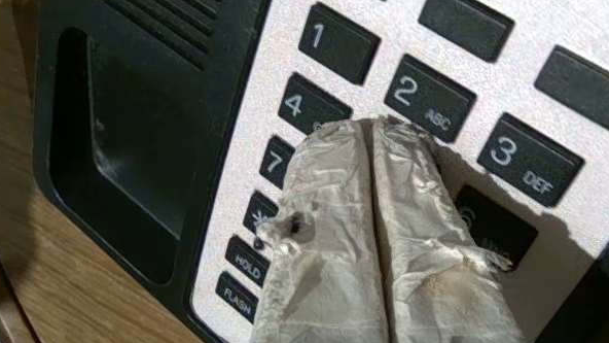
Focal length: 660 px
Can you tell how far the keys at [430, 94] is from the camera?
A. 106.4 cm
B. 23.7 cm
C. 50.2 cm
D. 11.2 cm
D

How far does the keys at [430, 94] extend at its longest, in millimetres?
14 mm

